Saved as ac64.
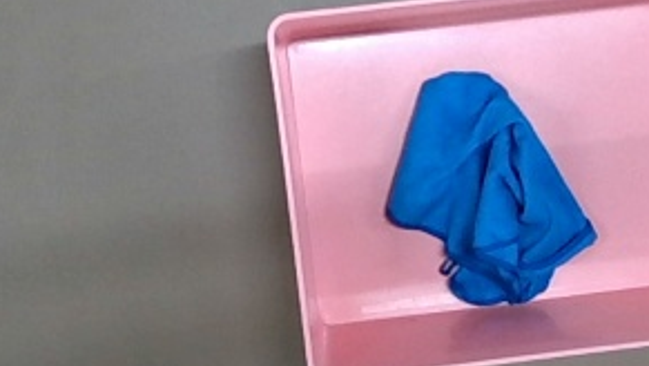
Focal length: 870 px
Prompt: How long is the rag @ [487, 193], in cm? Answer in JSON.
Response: {"estimate_cm": 15.9}

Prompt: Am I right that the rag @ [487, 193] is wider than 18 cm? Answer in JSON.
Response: {"estimate": false}

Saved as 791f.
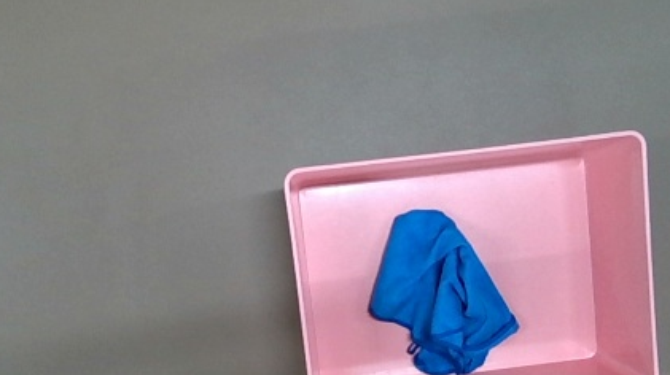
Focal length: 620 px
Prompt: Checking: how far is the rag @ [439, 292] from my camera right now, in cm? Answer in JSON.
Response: {"estimate_cm": 60.0}

